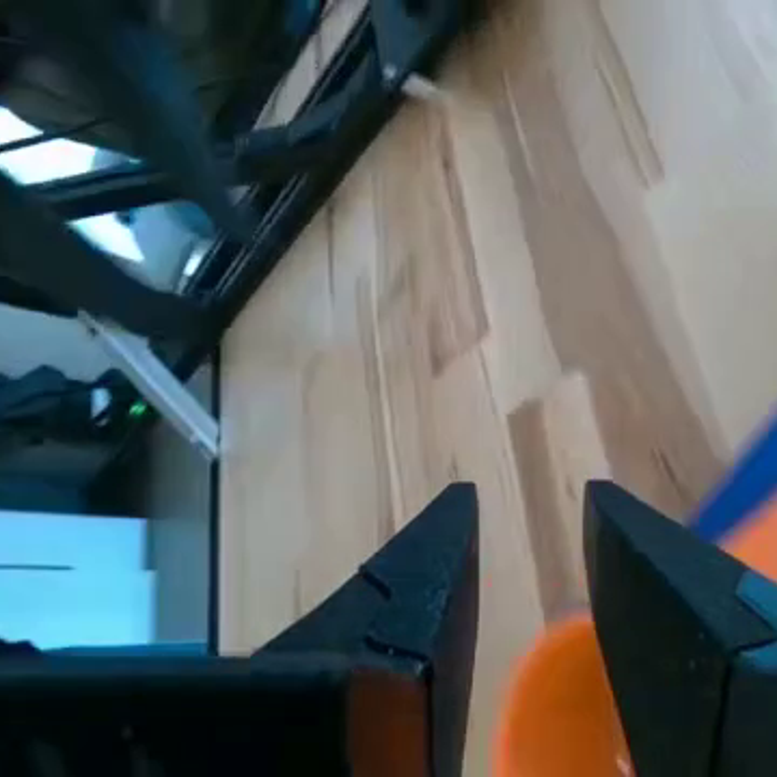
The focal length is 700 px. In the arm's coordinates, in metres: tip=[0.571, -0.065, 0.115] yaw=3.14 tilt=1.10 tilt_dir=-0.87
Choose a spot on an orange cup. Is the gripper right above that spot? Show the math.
Orange cup: at (560, 741)
Where the gripper would land: (742, 548)
Offset right in the picture ≈ -0.067 m
Offset up in the picture ≈ -0.040 m
Picture right, in the arm's axes = (cos(yaw), sin(yaw)) = (cos(3.14), sin(3.14)) = (-1.000, 0.002)
Picture up, in the arm's axes = (-sin(yaw), cos(yaw)) = (-0.002, -1.000)
Move = offset right · picture right + offset up · picture up = -0.067 · (-1.000, 0.002) + (-0.040) · (-0.002, -1.000) = (0.067, 0.040) m
Goal = tip + move = (0.571, -0.065) + (0.067, 0.040) = (0.638, -0.025) m
Distance to move = √(0.067² + 0.040²) = 0.078 m
Lined up (within 0.02 m)? 0.078 ≥ 0.02, so no
